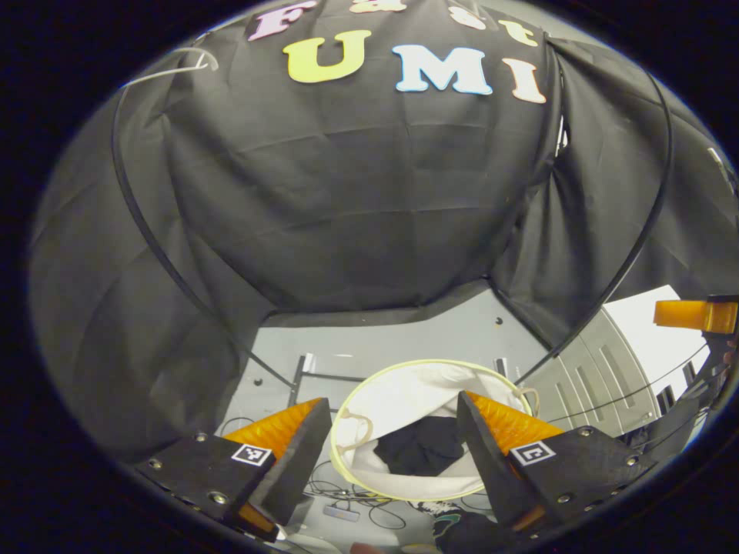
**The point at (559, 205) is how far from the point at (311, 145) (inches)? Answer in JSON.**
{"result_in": 38.3}

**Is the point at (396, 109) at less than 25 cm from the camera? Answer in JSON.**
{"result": false}

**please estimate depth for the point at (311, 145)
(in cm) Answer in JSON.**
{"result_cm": 68.1}

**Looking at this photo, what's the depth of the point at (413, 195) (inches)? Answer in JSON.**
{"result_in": 30.6}

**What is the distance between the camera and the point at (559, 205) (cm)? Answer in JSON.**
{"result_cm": 74.0}

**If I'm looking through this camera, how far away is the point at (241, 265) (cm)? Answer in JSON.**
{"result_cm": 100.3}

